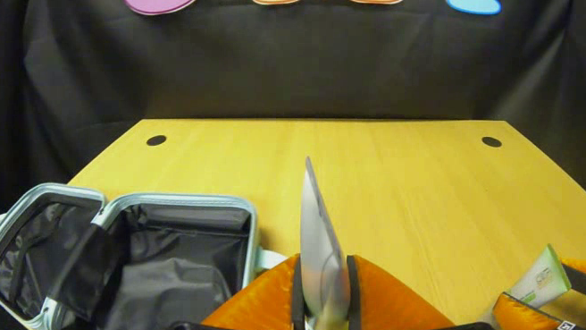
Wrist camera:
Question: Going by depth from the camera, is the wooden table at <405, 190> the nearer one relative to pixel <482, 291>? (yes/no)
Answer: no

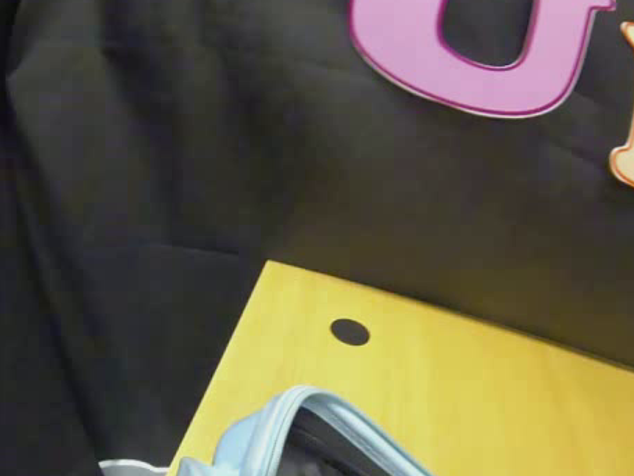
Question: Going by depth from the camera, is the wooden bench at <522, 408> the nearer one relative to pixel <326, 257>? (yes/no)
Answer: yes

